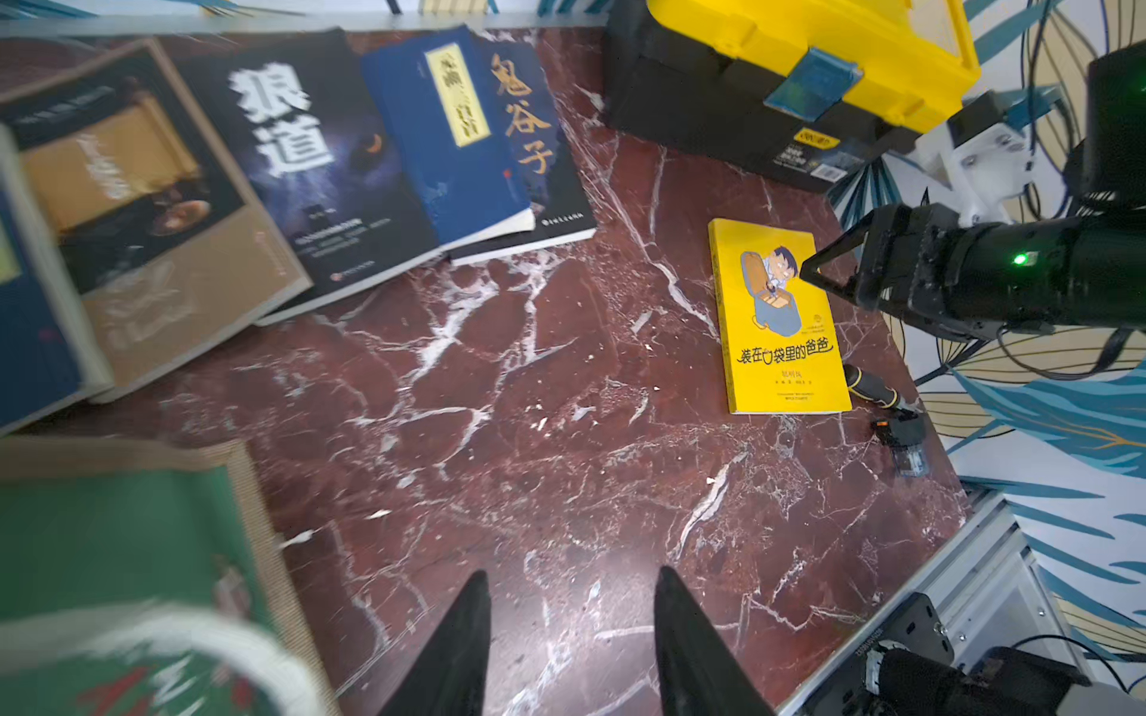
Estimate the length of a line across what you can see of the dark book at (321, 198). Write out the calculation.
Actual size ≈ 21.4 cm
Edges: (274, 43), (350, 293)
Size in the image = √((350 - 274)² + (293 - 43)²) = 261 px
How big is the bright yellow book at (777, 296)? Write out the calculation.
Actual size ≈ 21.0 cm
Edges: (769, 227), (791, 413)
Size in the image = √((791 - 769)² + (413 - 227)²) = 187 px
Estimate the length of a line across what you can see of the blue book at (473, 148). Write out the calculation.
Actual size ≈ 19.4 cm
Edges: (422, 35), (511, 232)
Size in the image = √((511 - 422)² + (232 - 35)²) = 216 px
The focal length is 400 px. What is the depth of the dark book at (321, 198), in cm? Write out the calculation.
Distance = focal length × actual size / size in the image = 400 × 21.4 / 261 = 32.8 cm
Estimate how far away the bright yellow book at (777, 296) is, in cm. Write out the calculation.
Distance = focal length × actual size / size in the image = 400 × 21.0 / 187 = 44.9 cm
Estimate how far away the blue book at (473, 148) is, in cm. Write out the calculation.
Distance = focal length × actual size / size in the image = 400 × 19.4 / 216 = 35.9 cm
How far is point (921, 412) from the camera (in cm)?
49.9
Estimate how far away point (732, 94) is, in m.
0.399
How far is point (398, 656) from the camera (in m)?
0.288
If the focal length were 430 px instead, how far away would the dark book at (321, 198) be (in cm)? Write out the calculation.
Distance = focal length × actual size / size in the image = 430 × 21.4 / 261 = 35.3 cm
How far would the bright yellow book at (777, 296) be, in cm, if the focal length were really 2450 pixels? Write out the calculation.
Distance = focal length × actual size / size in the image = 2450 × 21.0 / 187 = 275.1 cm
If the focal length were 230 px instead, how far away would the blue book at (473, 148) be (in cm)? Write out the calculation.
Distance = focal length × actual size / size in the image = 230 × 19.4 / 216 = 20.7 cm
